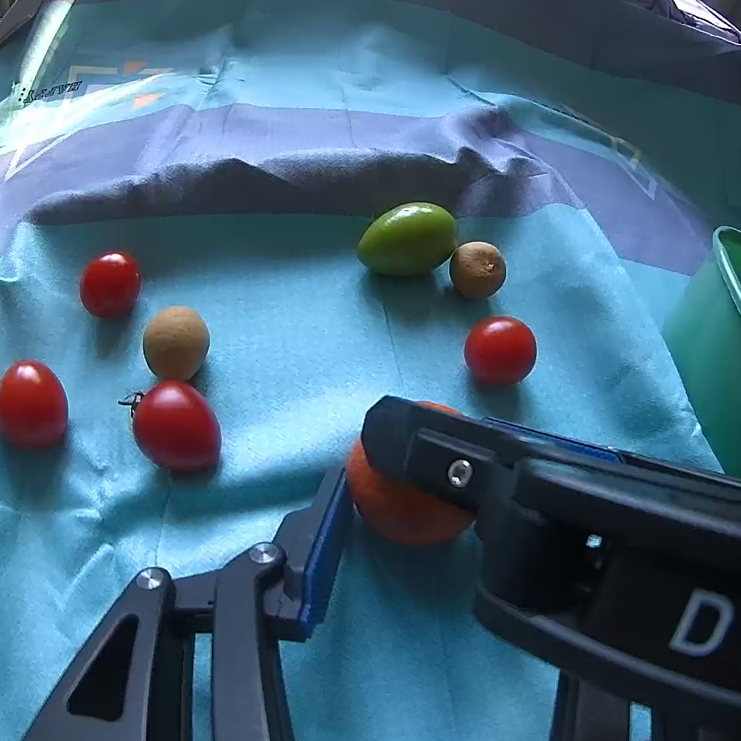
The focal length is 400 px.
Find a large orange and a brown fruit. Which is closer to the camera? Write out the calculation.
Large orange: at (404, 515), depth ≈ 10.0 cm
Brown fruit: at (476, 264), depth ≈ 16.8 cm
Comparison: 10.0 < 16.8
Answer: large orange
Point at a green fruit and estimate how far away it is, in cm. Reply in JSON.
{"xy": [411, 238], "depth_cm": 16.2}
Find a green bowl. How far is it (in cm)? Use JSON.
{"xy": [738, 331], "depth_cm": 11.9}
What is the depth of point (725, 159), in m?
0.433
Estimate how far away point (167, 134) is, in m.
0.179
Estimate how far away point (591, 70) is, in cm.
41.4
